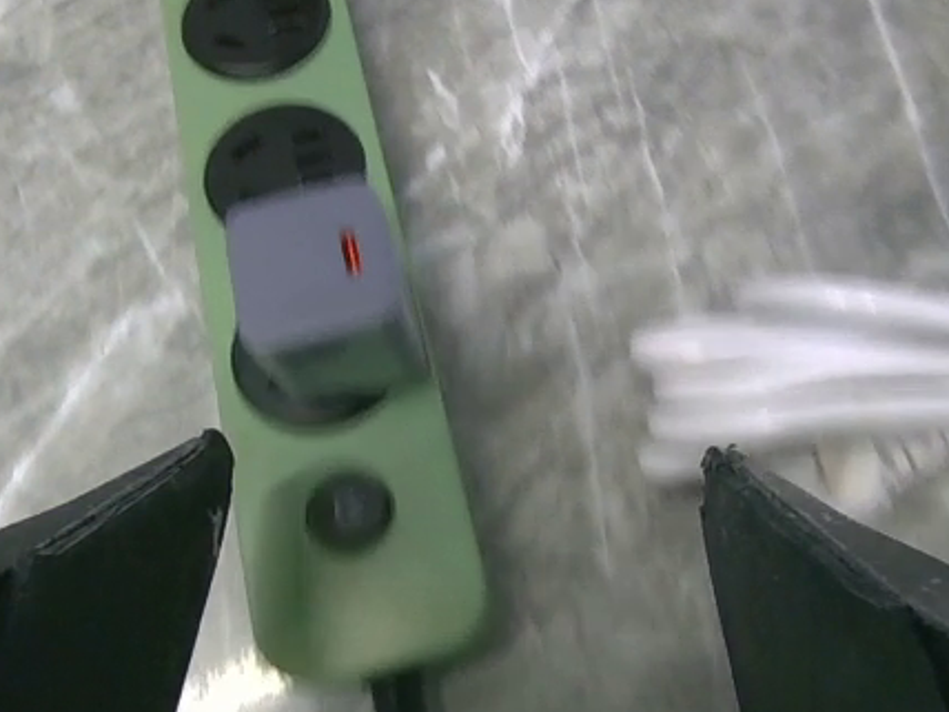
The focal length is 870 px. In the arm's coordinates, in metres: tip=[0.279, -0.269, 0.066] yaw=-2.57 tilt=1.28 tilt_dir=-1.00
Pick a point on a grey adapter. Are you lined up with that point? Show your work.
Grey adapter: pixel (327, 320)
Spot straight below the gripper: (466, 498)
Gap right in the image ≈ -0.023 m
Gap up in the image ≈ 0.021 m
Image right, in the arm's axes = (cos(yaw), sin(yaw)) = (cos(-2.57), sin(-2.57)) = (-0.841, -0.541)
Image up, in the arm's axes = (-sin(yaw), cos(yaw)) = (0.541, -0.841)
Move = gap right × image right + gap up × image up = -0.023 × (-0.841, -0.541) + 0.021 × (0.541, -0.841) = (0.031, -0.005) m
New position = tip + move = (0.279, -0.269) + (0.031, -0.005) = (0.310, -0.274) m
Distance to move = √(0.031² + (-0.005)²) = 0.031 m
Lined up (within 0.02 m)? 0.031 ≥ 0.02, so no
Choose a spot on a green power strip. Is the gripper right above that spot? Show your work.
Green power strip: pixel (384, 608)
Spot straight below the gripper: (466, 498)
Gap right in the image ≈ -0.016 m
Gap up in the image ≈ -0.021 m
Image right, in the arm's axes = (cos(yaw), sin(yaw)) = (cos(-2.57), sin(-2.57)) = (-0.841, -0.541)
Image up, in the arm's axes = (-sin(yaw), cos(yaw)) = (0.541, -0.841)
Move = gap right × image right + gap up × image up = -0.016 × (-0.841, -0.541) + (-0.021) × (0.541, -0.841) = (0.002, 0.026) m
New position = tip + move = (0.279, -0.269) + (0.002, 0.026) = (0.281, -0.243) m
Distance to move = √(0.002² + 0.026²) = 0.026 m
Lined up (within 0.02 m)? 0.026 ≥ 0.02, so no
